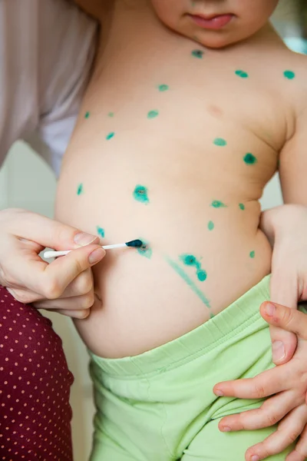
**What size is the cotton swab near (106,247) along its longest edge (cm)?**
7.0

